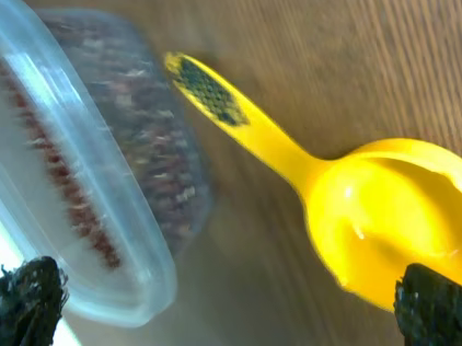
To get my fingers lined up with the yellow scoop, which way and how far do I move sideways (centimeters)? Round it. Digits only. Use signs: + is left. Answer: -7
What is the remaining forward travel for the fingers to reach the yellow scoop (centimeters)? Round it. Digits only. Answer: 5
